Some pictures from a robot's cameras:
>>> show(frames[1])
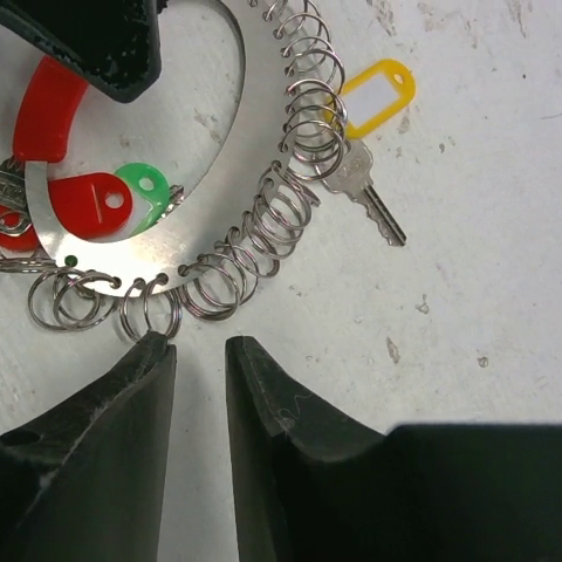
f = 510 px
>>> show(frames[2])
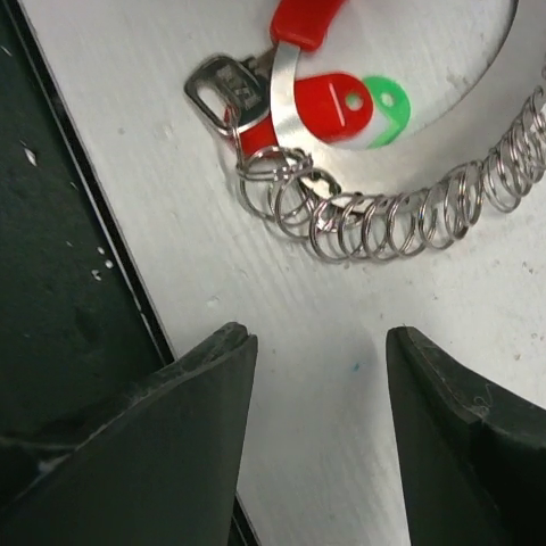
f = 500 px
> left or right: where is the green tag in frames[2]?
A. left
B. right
B
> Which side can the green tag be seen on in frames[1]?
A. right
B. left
B
